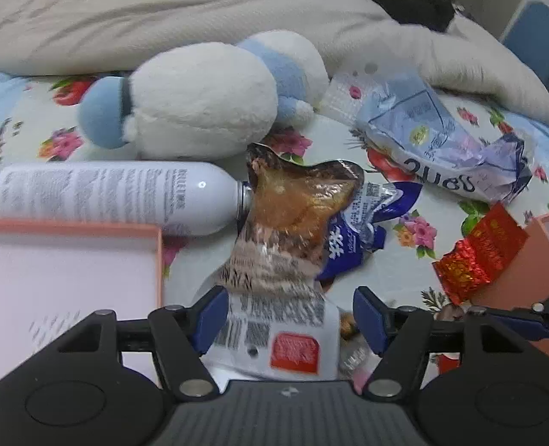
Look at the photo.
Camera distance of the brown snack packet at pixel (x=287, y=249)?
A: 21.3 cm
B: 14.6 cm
A

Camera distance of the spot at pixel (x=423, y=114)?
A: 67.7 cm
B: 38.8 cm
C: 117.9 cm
B

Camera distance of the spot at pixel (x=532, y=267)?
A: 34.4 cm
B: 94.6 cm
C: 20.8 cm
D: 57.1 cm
C

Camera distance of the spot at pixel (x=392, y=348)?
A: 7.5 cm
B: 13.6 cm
A

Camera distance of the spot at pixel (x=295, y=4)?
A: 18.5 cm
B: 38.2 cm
B

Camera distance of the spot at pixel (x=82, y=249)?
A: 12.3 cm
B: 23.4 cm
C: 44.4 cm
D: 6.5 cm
B

